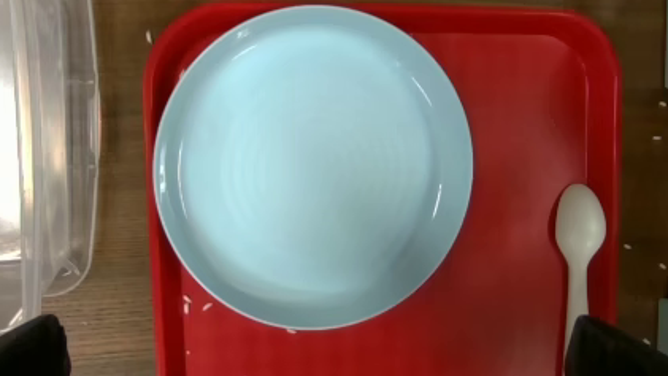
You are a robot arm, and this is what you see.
> Across, is the pale blue plate bigger than 0.4 metres?
No
> Using depth, how far is the white spoon seen at (579,268) from the pale blue plate seen at (313,167)?
0.198 metres
> Where along the depth axis is the white spoon, counting from the camera?
0.349 metres
> What depth does the camera see the pale blue plate at?
0.312 metres
